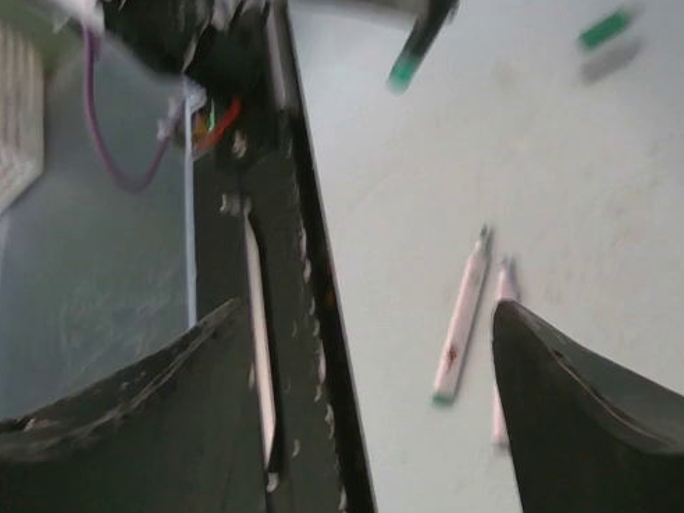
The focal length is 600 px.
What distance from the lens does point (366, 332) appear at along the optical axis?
1.346ft

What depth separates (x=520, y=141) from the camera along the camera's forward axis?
1.276ft

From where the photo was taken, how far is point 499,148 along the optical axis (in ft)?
1.302

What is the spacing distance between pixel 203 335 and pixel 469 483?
10.30 inches

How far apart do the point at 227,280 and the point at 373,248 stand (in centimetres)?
14.3

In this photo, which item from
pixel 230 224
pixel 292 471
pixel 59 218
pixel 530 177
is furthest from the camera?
pixel 59 218

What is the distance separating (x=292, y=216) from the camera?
0.492 m

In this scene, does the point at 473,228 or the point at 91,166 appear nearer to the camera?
the point at 473,228

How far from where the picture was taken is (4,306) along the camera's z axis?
73.4 centimetres

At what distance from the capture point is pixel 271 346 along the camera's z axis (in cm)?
45.6

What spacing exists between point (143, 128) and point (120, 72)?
0.459 feet

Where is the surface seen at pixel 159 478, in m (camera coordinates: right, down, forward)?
(-0.027, 0.033, 0.091)

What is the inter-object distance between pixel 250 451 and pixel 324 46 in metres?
0.355

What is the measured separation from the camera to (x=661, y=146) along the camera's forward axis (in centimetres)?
33.1

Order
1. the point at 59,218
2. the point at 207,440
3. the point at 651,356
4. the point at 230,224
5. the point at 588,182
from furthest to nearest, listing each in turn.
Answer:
the point at 59,218
the point at 230,224
the point at 588,182
the point at 651,356
the point at 207,440

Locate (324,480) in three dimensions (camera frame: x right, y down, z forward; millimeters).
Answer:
(-10, 143, 387)

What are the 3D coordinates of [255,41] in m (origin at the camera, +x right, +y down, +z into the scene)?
(-0.086, -0.216, 0.598)

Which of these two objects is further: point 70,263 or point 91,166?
point 91,166

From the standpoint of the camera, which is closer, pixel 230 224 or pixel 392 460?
pixel 392 460

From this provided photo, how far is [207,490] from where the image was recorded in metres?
0.115

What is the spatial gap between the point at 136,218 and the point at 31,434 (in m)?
0.585

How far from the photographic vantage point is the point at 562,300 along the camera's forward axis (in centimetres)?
33.6

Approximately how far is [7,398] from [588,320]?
601 millimetres
